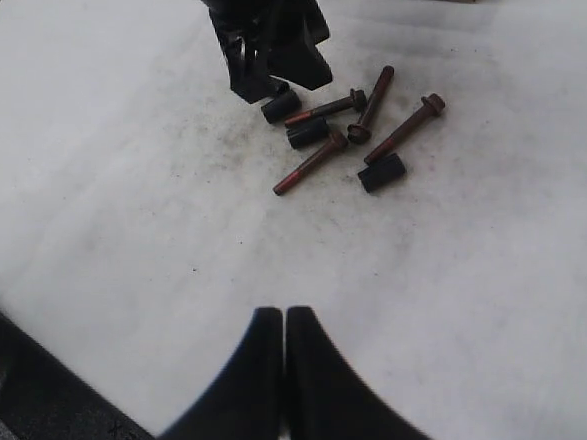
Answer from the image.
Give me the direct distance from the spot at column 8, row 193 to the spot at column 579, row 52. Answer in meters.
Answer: I'd say 0.574 meters.
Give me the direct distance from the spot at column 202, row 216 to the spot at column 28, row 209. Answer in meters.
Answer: I'd say 0.224 meters.
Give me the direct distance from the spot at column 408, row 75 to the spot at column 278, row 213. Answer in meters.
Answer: I'd say 0.161 meters.
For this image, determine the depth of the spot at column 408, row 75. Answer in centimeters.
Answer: 41.6 centimeters from the camera.
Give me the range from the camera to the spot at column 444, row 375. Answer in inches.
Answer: Somewhere near 12.8 inches.
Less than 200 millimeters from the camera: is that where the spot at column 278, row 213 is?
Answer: no
